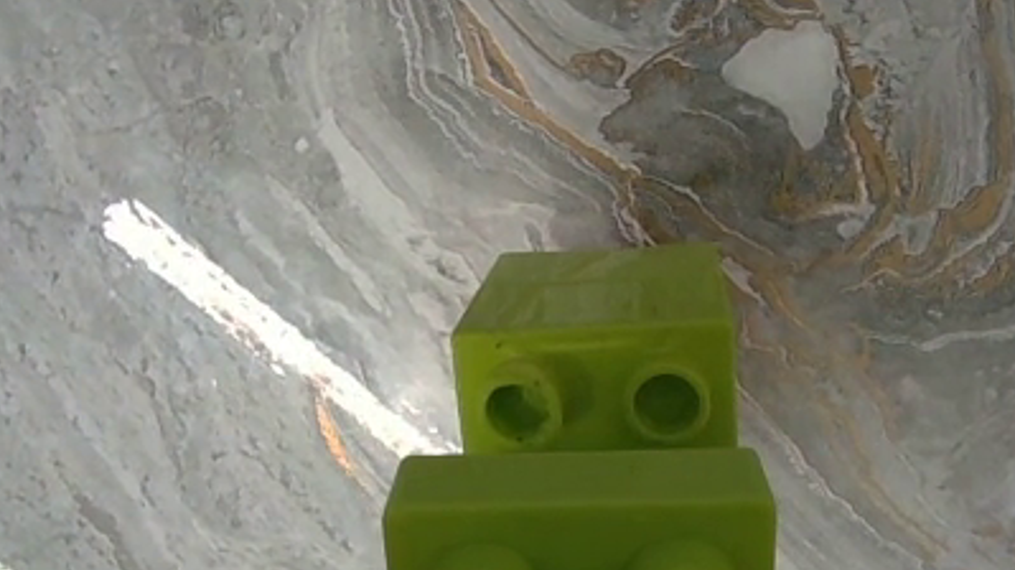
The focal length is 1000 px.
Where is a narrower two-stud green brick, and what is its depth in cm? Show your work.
Location: (596, 349)
Endpoints: (454, 354), (736, 344)
Size in pixels = √((736 − 454)² + (354 − 344)²) = 282 px
Physical size ≈ 2.9 cm
Depth = focal length × physical size / size in pixels = 1000 × 2.9 / 282 = 10.3 cm
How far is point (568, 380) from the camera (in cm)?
10.2
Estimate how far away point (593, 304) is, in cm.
10.9
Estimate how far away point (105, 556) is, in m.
0.212
